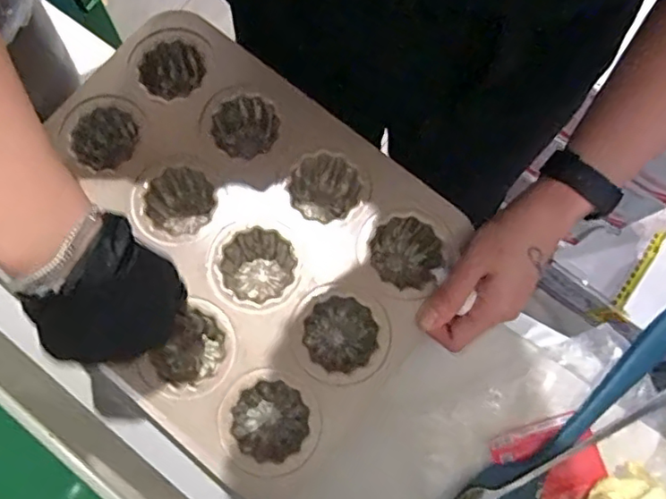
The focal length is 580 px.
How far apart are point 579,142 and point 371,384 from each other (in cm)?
22.0

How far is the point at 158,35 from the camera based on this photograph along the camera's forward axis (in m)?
0.456

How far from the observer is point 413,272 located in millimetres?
482

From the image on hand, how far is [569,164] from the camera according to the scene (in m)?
0.410

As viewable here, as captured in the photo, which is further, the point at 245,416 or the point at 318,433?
the point at 245,416

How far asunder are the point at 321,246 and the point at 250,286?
0.248 feet

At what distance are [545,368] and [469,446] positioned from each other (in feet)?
0.285

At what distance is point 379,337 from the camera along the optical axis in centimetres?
42.1

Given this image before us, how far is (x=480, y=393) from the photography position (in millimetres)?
460

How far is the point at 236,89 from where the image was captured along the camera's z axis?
449 mm

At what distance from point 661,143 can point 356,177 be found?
20.2 centimetres

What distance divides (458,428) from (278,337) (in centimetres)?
15.5

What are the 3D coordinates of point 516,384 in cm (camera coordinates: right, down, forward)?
(14.2, 10.5, 47.0)

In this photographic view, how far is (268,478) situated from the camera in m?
0.392

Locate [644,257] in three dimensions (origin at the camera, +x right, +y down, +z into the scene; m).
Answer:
(0.589, 0.014, 1.161)

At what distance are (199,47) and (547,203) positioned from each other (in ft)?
0.951

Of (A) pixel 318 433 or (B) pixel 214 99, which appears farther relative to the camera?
(B) pixel 214 99

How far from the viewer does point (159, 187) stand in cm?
44.8

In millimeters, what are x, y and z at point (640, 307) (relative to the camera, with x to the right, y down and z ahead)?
(576, 108, 1149)

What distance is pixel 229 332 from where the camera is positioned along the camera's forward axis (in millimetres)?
410
